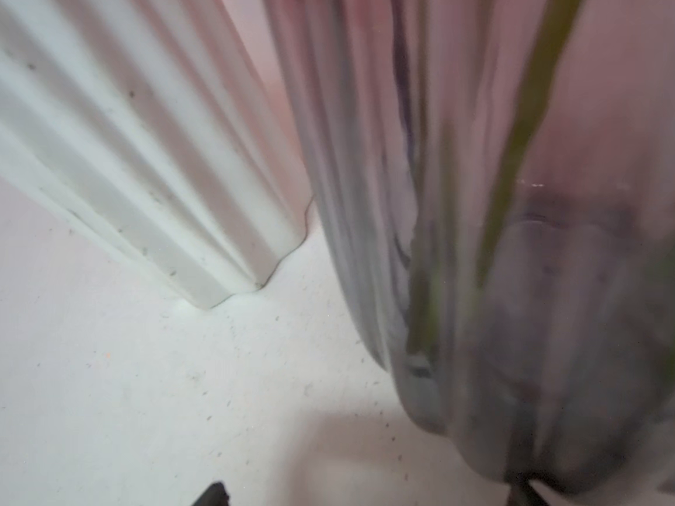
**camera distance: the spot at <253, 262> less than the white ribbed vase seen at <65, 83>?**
Nope

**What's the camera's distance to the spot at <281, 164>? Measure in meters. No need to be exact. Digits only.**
0.15

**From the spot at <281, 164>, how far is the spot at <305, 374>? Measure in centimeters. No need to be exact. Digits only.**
7

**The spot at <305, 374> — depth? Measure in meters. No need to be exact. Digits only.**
0.13

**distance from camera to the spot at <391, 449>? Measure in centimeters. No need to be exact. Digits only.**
11

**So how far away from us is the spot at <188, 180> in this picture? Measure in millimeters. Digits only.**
115

